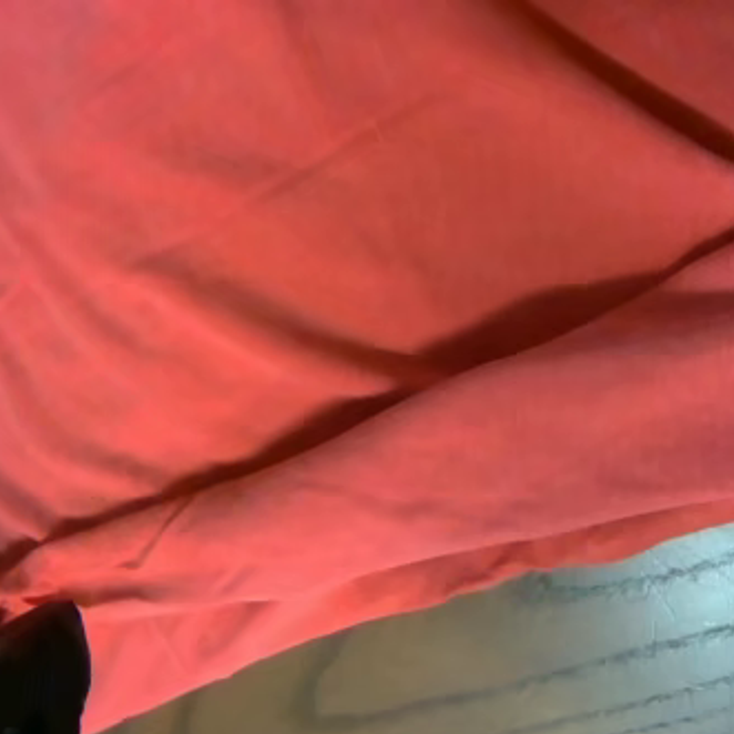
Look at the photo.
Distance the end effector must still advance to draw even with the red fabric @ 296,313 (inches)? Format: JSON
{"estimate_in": 7.0}
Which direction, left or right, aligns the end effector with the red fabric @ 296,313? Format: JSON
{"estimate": "left"}
